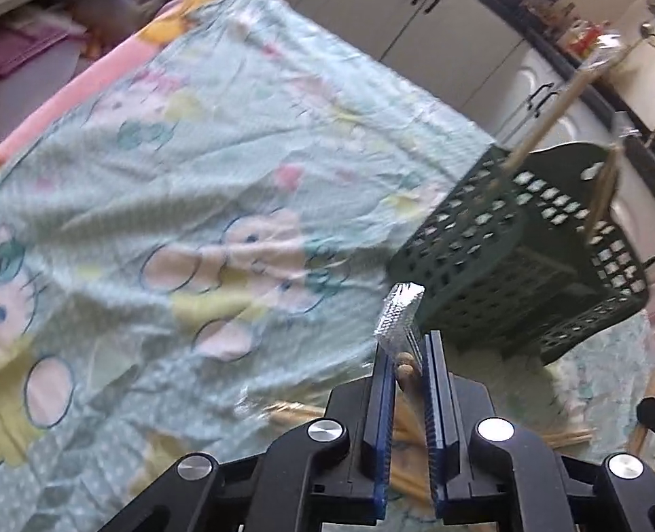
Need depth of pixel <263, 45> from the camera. Roughly 420 millimetres.
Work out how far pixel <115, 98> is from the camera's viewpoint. Roughly 267 millimetres.
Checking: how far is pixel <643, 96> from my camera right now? Roughly 1323 millimetres.
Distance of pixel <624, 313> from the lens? Roughly 273 millimetres.
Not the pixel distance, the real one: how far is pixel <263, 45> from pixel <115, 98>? Roughly 213 millimetres.
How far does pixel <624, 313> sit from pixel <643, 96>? Roughly 1717 millimetres.
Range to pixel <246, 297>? Roughly 234 millimetres.
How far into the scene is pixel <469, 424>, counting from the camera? Roughly 81 millimetres.
